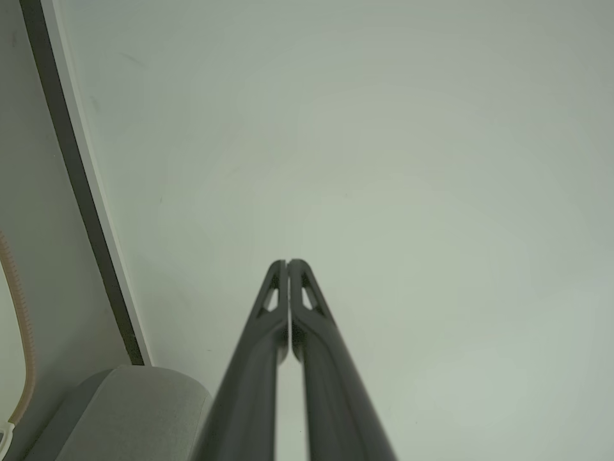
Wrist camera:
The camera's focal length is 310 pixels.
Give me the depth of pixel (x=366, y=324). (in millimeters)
863 millimeters
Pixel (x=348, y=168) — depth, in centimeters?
66.9 centimeters
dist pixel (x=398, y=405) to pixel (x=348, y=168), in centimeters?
81.7 centimeters
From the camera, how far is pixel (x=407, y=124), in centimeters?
63.7 centimeters
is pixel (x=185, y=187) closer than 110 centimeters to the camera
yes
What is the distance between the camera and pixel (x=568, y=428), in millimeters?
1083 millimeters
